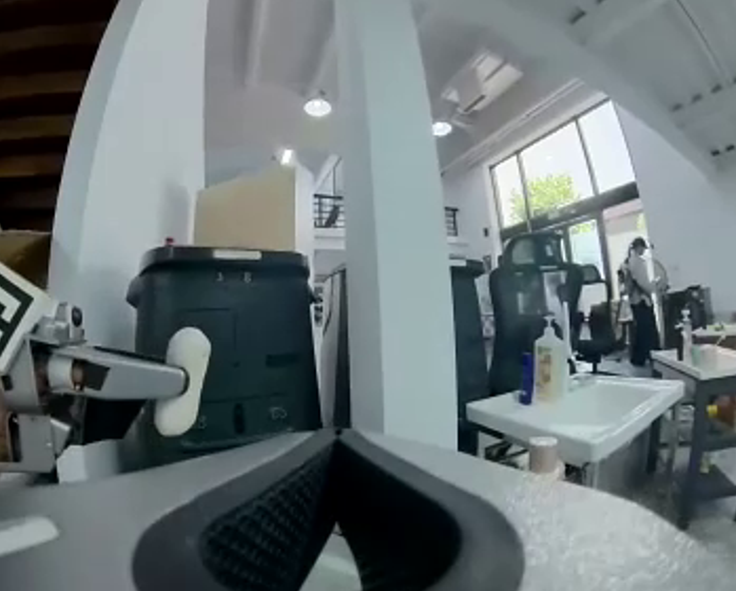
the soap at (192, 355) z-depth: 0.24 m.
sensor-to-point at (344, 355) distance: 1.25 m.
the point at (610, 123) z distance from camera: 4.18 m.
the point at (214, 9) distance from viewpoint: 3.31 m.
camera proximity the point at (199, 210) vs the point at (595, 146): The point at (199, 210).
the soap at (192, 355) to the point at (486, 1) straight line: 1.92 m.
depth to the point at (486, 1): 1.19 m.
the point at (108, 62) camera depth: 0.68 m.
